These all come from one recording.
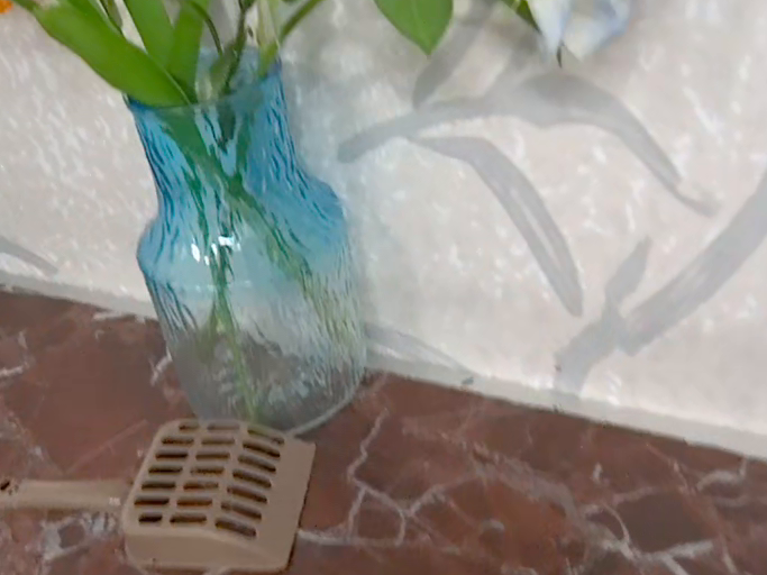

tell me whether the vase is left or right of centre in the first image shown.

Left.

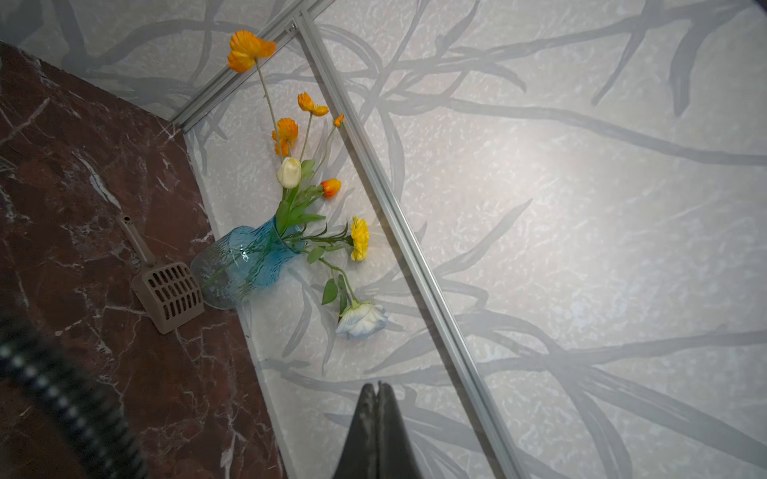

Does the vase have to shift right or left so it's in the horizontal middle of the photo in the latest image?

Right.

